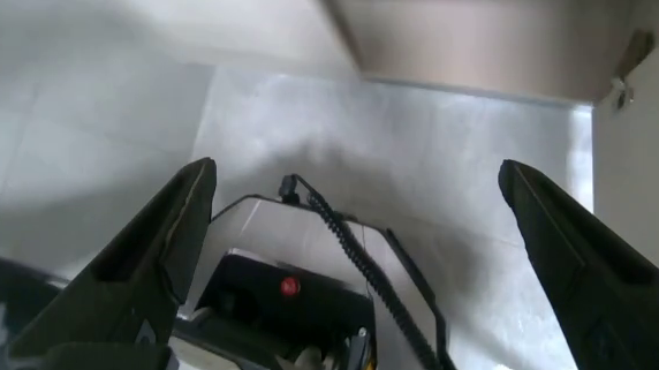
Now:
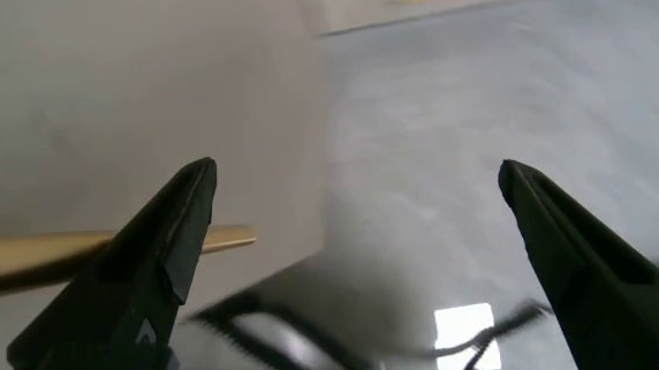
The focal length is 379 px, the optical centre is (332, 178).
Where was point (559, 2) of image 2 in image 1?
out of view
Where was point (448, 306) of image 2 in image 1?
out of view
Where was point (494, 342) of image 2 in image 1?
out of view
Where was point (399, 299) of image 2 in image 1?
out of view
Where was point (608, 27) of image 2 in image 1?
out of view
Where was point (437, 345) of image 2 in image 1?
out of view
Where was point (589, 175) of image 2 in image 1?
out of view
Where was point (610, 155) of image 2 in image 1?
out of view
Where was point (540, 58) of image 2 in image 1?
out of view
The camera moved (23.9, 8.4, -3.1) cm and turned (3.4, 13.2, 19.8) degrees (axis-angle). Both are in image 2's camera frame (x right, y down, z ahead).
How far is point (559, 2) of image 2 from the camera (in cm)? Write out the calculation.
Same point in image 1: out of view, so can't triangulate
Estimated depth ≈ 73.4 cm
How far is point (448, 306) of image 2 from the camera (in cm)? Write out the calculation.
Same point in image 1: out of view, so can't triangulate
Estimated depth ≈ 71.0 cm
